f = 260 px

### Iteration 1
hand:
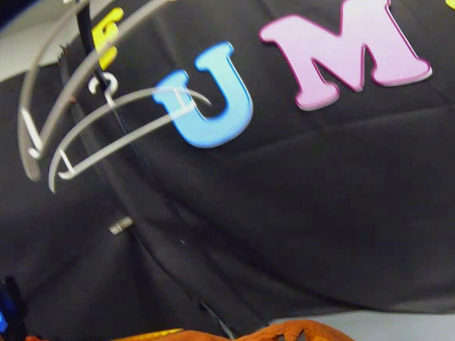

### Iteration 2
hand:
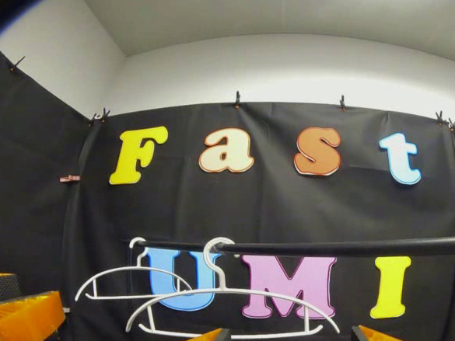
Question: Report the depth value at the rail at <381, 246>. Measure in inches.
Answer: 8 inches.

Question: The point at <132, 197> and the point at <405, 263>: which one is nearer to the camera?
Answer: The point at <405, 263>.

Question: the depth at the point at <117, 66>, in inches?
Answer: 75 inches.

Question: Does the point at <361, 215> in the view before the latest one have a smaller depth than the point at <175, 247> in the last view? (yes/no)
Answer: No.

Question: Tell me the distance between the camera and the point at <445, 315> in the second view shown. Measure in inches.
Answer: 22 inches.

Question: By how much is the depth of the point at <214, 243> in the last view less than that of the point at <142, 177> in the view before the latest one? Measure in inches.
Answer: 24 inches.

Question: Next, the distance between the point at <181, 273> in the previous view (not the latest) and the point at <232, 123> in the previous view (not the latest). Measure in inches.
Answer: 32 inches.

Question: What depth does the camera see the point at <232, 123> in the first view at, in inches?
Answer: 27 inches.

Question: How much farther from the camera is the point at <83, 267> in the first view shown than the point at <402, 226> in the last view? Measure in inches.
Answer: 7 inches.

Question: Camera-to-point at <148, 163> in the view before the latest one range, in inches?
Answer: 36 inches.

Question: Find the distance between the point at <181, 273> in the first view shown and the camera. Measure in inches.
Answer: 42 inches.

